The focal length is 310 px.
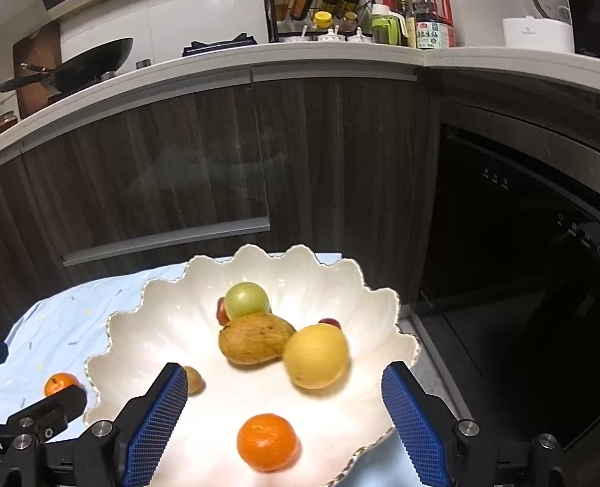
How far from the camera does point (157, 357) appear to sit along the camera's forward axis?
27.9 centimetres

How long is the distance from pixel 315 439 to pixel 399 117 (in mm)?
657

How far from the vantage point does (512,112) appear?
38.1 cm

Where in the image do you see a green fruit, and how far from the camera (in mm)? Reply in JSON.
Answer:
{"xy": [246, 301], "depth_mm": 309}

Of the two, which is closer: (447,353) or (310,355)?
(310,355)

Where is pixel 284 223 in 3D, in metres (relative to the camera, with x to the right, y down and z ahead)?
(-0.037, -0.048, 0.731)

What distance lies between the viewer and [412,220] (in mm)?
776

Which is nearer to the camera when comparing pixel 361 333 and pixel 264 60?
pixel 361 333

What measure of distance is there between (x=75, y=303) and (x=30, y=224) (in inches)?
17.87

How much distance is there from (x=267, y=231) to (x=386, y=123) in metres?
0.379

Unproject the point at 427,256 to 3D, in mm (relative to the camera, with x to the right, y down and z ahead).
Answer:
(349, 27, 786)

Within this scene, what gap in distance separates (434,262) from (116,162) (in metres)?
0.812

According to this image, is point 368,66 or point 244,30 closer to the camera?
point 368,66

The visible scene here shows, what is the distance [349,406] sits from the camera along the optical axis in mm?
227

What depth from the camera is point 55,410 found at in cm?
9.5

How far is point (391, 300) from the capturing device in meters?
0.263

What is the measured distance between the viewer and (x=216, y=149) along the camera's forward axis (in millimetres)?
619

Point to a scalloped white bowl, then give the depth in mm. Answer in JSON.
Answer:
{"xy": [379, 311], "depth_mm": 268}

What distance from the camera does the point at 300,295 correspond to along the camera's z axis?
0.335 metres
